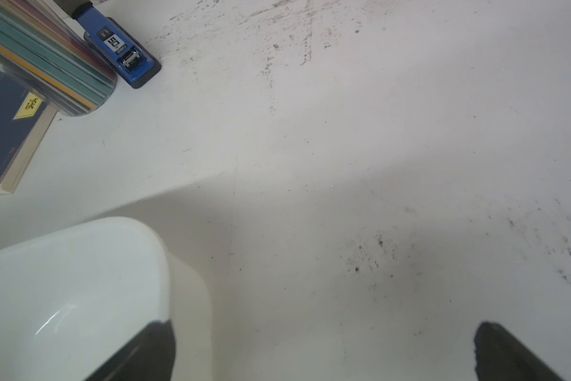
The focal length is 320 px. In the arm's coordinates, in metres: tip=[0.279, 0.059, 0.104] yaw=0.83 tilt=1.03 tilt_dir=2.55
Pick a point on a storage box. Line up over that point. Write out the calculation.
Storage box: pixel (4, 319)
Going straight down, the gripper lands at: (360, 353)
Gap right in the image ≈ -0.216 m
Gap up in the image ≈ 0.015 m
Image right, in the arm's axes = (cos(yaw), sin(yaw)) = (cos(0.83), sin(0.83)) = (0.675, 0.738)
Image up, in the arm's axes = (-sin(yaw), cos(yaw)) = (-0.738, 0.675)
Move = gap right * image right + gap up * image up = -0.216 * (0.675, 0.738) + 0.015 * (-0.738, 0.675) = (-0.157, -0.149) m
New position = tip + move = (0.279, 0.059) + (-0.157, -0.149) = (0.122, -0.090) m
Distance to move = sqrt((-0.157)^2 + (-0.149)^2) = 0.216 m
Already lined up (within 0.02 m)? 0.216 >= 0.02, so no
